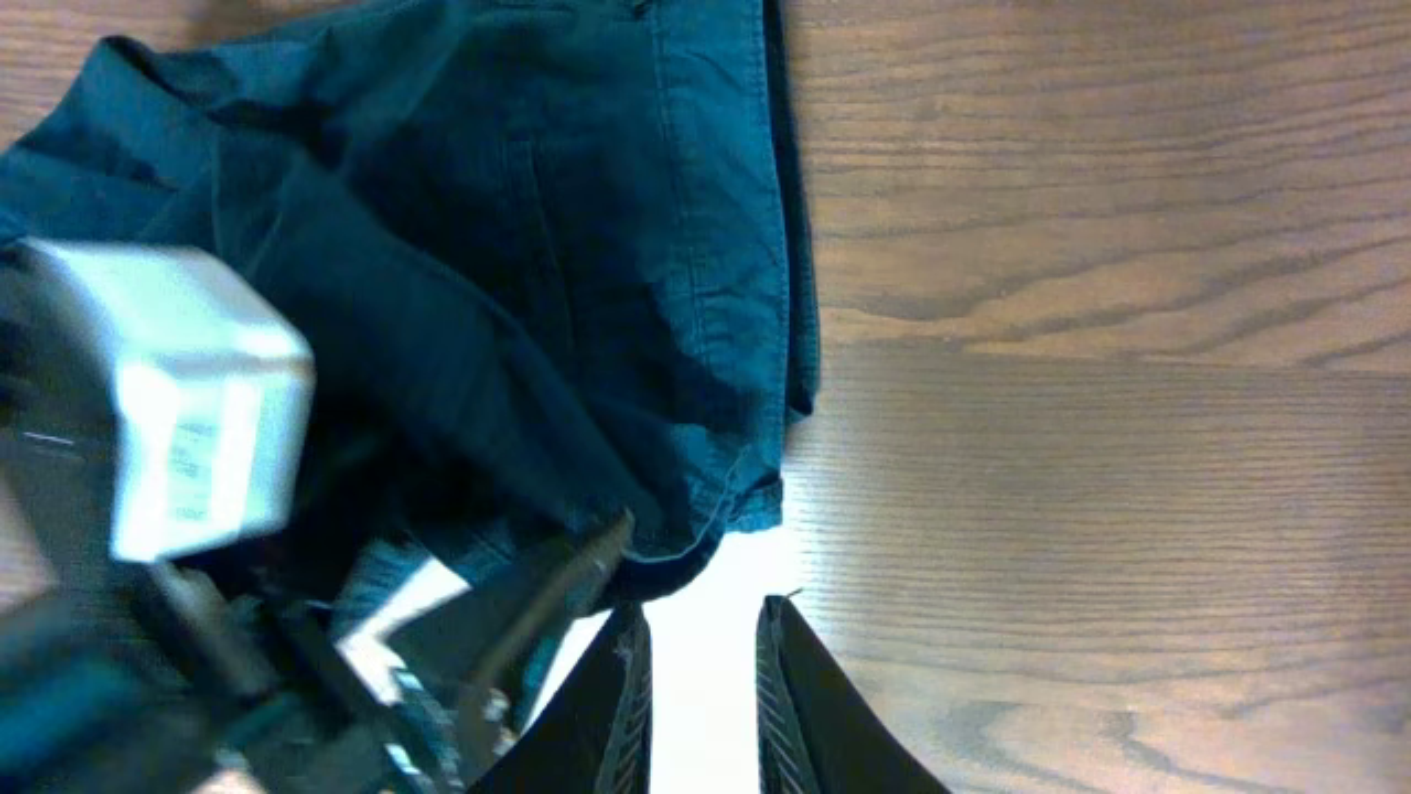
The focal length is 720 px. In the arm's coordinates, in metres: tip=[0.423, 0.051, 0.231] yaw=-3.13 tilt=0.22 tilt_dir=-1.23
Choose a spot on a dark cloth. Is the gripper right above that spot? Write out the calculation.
Dark cloth: pixel (481, 175)
Going straight down, the gripper lands at: (739, 360)
Gap right in the image ~ -0.113 m
Gap up in the image ~ 0.079 m
Image right, in the arm's axes = (cos(yaw), sin(yaw)) = (cos(-3.13), sin(-3.13)) = (-1.000, -0.012)
Image up, in the arm's axes = (-sin(yaw), cos(yaw)) = (0.012, -1.000)
Move = gap right * image right + gap up * image up = -0.113 * (-1.000, -0.012) + 0.079 * (0.012, -1.000) = (0.114, -0.078) m
New position = tip + move = (0.423, 0.051) + (0.114, -0.078) = (0.537, -0.027) m
Distance to move = sqrt(0.114**2 + (-0.078)**2) = 0.138 m
Lined up (within 0.02 m)? 0.138 >= 0.02, so no
